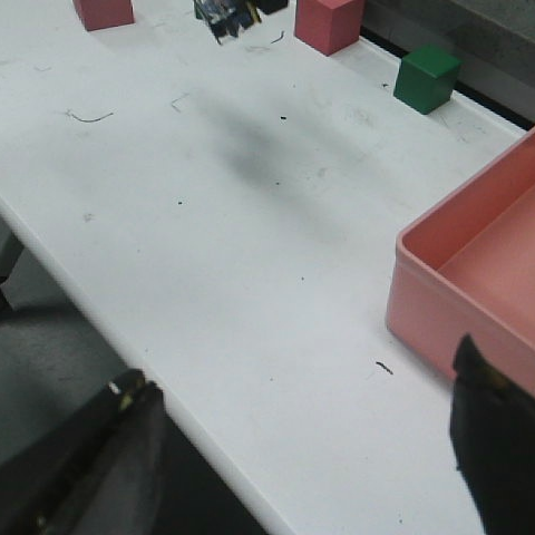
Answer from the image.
Input: Do I correct left or right to get aligned with the pink bin at (x=533, y=259)? Tell me briefly.
Output: Right, I think.
Input: Moving forward 80 centimetres along where it's aimed, does the hand stay short of the pink bin at (x=533, y=259)? (Y/N)
Output: N
